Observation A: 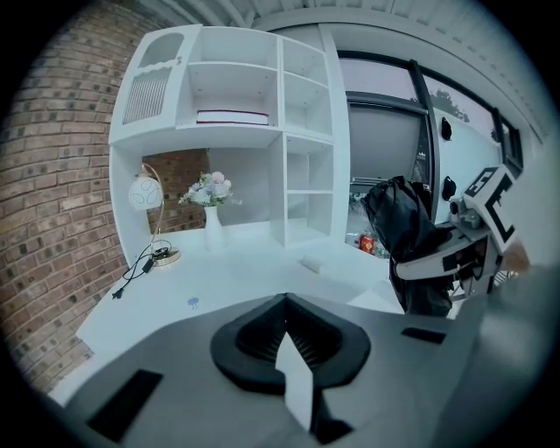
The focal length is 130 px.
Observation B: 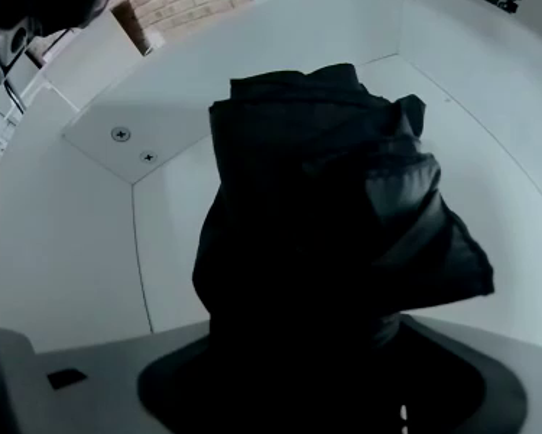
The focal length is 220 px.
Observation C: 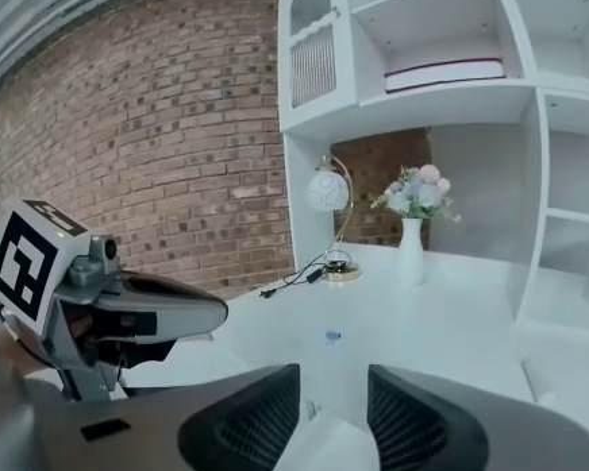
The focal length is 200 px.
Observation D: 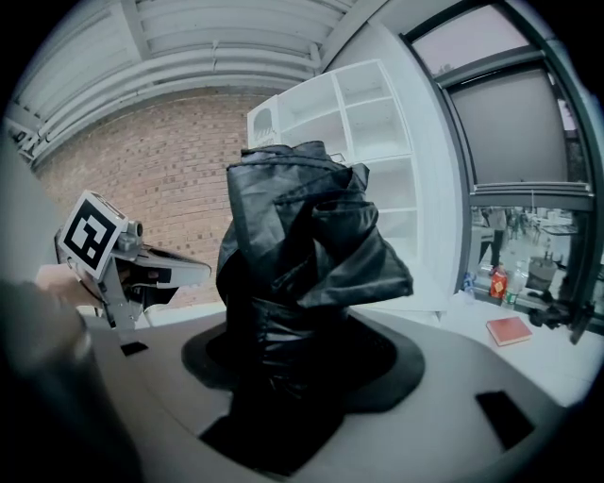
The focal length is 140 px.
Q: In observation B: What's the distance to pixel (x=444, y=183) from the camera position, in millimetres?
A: 109
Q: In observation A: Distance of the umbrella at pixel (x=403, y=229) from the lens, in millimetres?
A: 119
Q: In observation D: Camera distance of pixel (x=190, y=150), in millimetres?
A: 925
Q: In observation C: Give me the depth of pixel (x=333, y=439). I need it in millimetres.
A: 242
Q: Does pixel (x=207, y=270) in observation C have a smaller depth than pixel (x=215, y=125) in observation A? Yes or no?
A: No.
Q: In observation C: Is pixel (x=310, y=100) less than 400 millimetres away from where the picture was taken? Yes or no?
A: No.
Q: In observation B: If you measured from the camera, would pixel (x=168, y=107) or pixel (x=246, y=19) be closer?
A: pixel (x=246, y=19)
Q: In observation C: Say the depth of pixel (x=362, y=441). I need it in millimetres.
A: 224
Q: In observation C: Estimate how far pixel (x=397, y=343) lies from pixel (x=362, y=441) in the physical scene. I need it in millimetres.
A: 189
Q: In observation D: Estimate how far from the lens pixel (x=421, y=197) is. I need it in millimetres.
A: 515
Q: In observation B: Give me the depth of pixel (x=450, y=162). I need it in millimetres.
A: 111
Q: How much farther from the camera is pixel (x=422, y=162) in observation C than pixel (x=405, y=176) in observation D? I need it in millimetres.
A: 324
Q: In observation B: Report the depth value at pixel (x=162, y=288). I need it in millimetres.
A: 151
